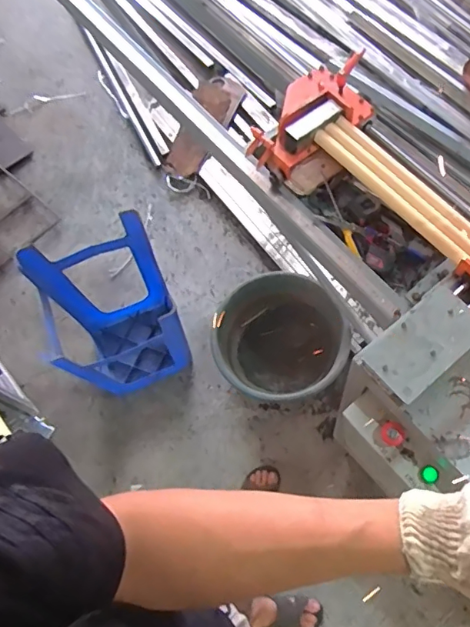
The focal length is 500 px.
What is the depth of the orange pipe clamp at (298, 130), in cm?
105.7
